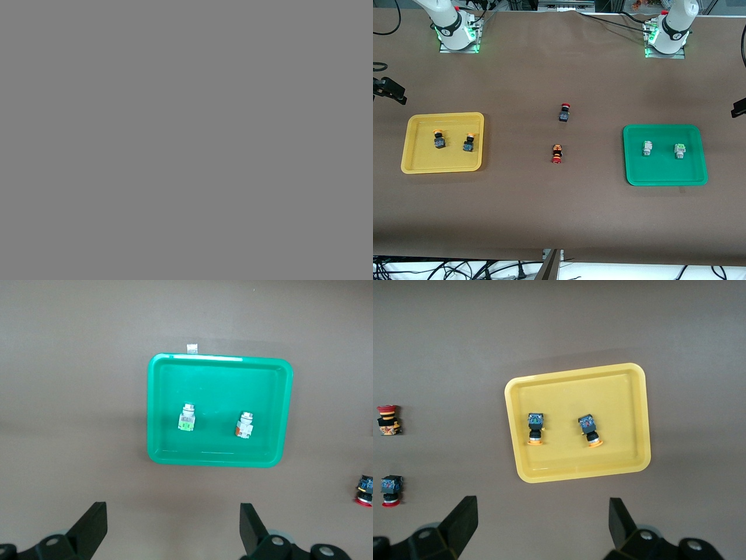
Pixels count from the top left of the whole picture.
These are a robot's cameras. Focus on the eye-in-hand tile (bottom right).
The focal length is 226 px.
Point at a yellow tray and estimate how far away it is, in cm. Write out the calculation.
Location: (621, 396)
Endpoints: (510, 431), (648, 415)
Apparent size = √((648 − 510)² + (431 − 415)²) = 139 px
Physical size ≈ 33.7 cm
Depth = focal length × physical size / apparent size = 226 × 33.7 / 139 = 54.8 cm
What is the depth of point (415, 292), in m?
0.541
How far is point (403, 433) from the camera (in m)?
0.592
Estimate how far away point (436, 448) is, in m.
0.595
